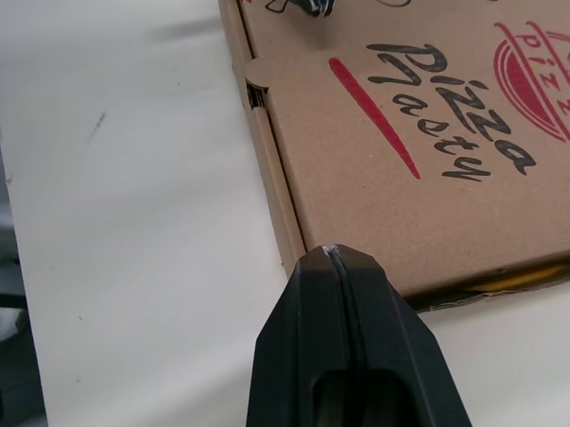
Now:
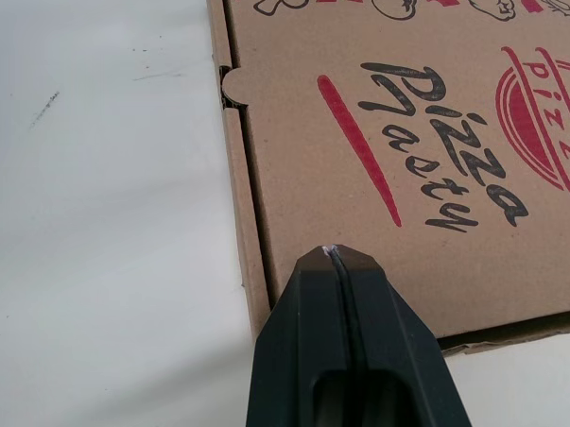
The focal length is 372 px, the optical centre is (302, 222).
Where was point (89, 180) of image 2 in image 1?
[139, 182]
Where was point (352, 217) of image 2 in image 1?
[373, 175]
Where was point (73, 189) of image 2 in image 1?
[127, 190]
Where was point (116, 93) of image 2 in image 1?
[154, 107]
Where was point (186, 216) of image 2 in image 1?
[226, 204]
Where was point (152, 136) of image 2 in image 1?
[189, 140]
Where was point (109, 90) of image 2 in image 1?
[147, 105]
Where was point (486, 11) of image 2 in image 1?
out of view
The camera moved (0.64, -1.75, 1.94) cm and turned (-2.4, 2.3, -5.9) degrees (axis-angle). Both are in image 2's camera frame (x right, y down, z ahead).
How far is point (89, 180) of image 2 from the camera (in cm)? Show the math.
Match in image 1: (139, 182)
Lens distortion: small
Corrected for the turn = (139, 182) rotated by (2.4, -2.3, 5.9) degrees = (126, 148)
Disparity in x = 126 - 89 = 37 px
Pixels from centre = 126 - 302 = -176 px
Depth = (focal length * move right - pixels from centre * move ahead) / disparity = (372 * 0.64 - (-176) * 1.94) / 37 = (238.08 - (-341.44)) / 37 = 579.52 / 37 = 15.7 cm
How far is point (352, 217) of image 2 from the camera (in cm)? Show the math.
Match in image 1: (373, 175)
Lens distortion: small
Corrected for the turn = (373, 175) rotated by (2.4, -2.3, 5.9) degrees = (363, 166)
Disparity in y = 166 - 217 = -51 px
Pixels from centre = 166 - 222 = -56 px
Depth = (focal length * move down - pixels from centre * move ahead) / disparity = (372 * (-1.75) - (-56) * 1.94) / (-51) = (-651 - (-108.64)) / (-51) = -542.36 / (-51) = 10.6 cm
